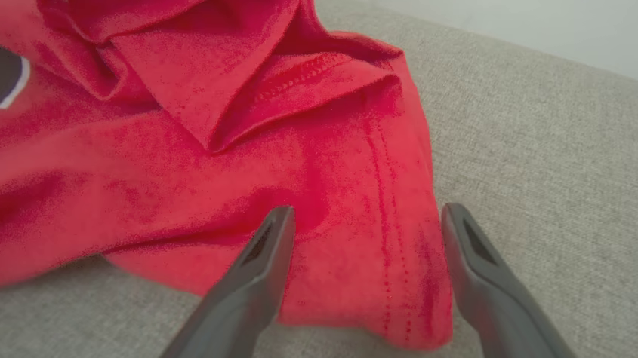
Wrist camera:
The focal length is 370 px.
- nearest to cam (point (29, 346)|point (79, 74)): Point (29, 346).
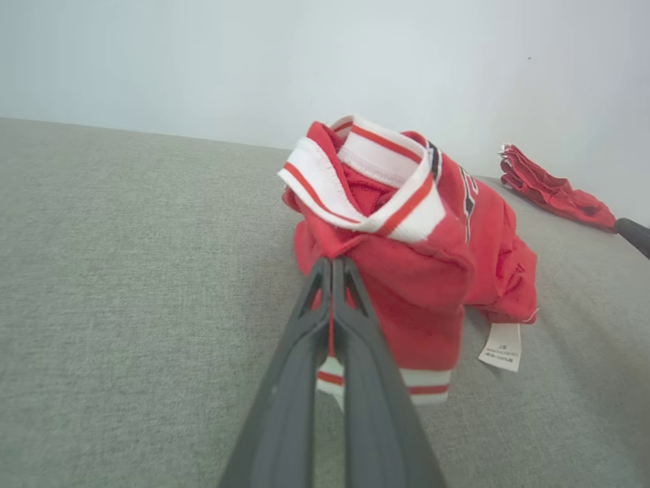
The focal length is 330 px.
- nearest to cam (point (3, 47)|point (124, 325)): Point (124, 325).
